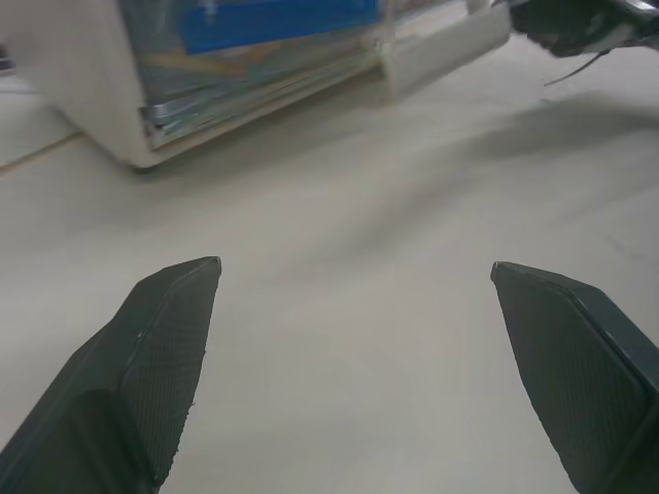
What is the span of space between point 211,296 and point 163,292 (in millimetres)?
25

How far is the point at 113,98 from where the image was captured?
229 mm

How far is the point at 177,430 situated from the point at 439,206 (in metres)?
0.226

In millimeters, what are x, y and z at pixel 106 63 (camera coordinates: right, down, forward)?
(-119, -99, 214)

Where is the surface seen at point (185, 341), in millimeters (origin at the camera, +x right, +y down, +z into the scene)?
(-28, 18, 78)

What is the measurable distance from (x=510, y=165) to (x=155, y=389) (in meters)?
0.298

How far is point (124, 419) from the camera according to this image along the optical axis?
0.058 meters

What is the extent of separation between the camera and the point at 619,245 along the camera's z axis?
24.6 centimetres

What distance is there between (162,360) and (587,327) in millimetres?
71

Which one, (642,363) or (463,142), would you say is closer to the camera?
(642,363)

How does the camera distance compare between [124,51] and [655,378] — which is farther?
[124,51]

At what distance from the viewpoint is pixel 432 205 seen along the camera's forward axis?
26.7 cm

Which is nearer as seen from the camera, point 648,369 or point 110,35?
point 648,369

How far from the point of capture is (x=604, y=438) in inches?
2.49

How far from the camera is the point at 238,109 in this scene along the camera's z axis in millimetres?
289

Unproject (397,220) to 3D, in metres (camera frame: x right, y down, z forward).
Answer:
(0.043, -0.017, 0.256)

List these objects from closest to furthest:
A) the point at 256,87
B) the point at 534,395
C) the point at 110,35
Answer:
the point at 534,395 → the point at 110,35 → the point at 256,87

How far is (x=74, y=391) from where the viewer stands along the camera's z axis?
2.19 inches

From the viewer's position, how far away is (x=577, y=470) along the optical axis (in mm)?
70

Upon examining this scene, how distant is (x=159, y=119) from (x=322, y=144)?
0.392 ft

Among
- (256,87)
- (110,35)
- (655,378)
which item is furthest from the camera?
(256,87)

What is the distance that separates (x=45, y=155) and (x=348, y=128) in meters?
0.234

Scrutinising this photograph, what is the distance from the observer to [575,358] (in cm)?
7.0
